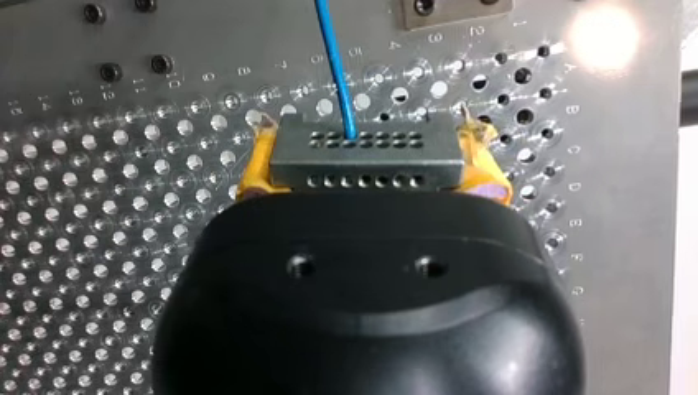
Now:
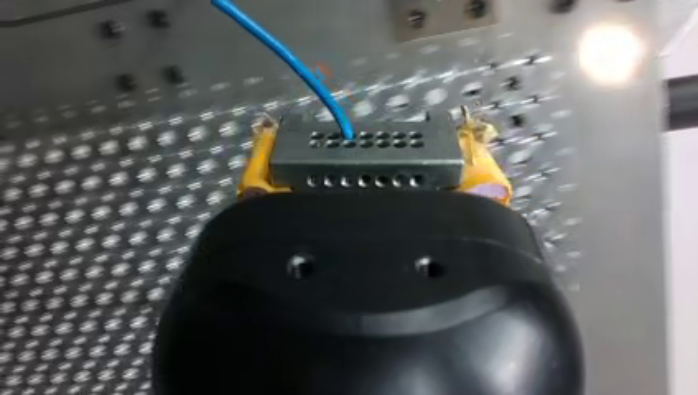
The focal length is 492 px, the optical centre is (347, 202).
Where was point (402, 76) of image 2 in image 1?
[404, 67]
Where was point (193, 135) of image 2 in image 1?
[182, 129]
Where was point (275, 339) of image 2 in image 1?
on the gripper
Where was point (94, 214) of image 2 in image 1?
[72, 213]
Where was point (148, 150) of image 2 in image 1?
[134, 144]
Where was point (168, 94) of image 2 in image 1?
[154, 85]
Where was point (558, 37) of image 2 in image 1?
[572, 26]
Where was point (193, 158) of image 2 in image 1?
[182, 153]
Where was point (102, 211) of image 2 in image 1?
[81, 209]
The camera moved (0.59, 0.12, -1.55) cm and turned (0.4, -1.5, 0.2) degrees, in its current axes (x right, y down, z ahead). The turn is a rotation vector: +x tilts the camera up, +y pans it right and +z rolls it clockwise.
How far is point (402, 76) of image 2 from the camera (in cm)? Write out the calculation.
Match in image 1: (404, 67)
Lens distortion: small
Corrected for the turn = (404, 67) rotated by (-0.4, 1.5, -0.2) degrees = (417, 70)
Parallax in x = 417 - 402 = 15 px
Pixels from centre = 417 - 347 = 70 px
Depth = (focal length · move right - pixels from centre · move ahead) / parallax = (492 · 0.59 - 70 · (-1.55)) / 15 = (290.28 - (-108.5)) / 15 = 398.78 / 15 = 26.6 cm
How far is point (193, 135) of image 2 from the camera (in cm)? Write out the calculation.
Match in image 1: (182, 129)
Lens distortion: small
Corrected for the turn = (182, 129) rotated by (-0.4, 1.5, -0.2) degrees = (196, 134)
Parallax in x = 196 - 193 = 3 px, too small to triangulate
Depth by eye ≈ 29.6 cm
